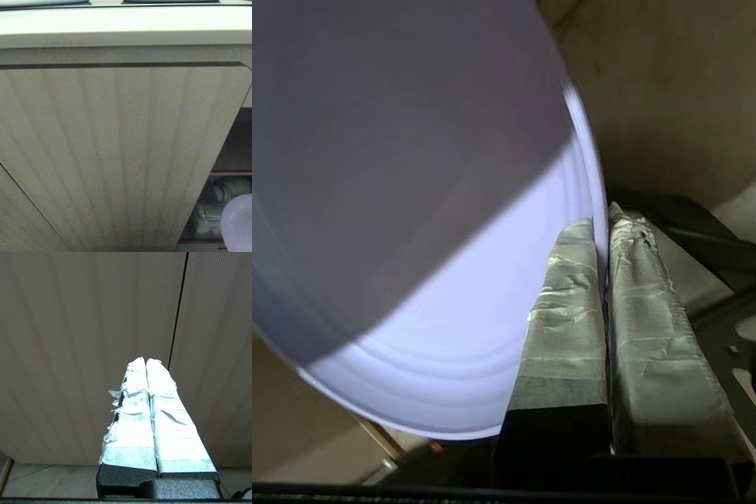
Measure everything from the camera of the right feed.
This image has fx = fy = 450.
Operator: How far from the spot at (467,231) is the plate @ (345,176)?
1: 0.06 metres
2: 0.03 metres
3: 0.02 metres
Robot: 1: 0.06 metres
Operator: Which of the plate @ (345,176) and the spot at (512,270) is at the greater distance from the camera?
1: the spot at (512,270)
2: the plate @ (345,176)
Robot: 2: the plate @ (345,176)
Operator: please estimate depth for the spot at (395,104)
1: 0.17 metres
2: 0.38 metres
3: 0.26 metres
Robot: 1: 0.17 metres
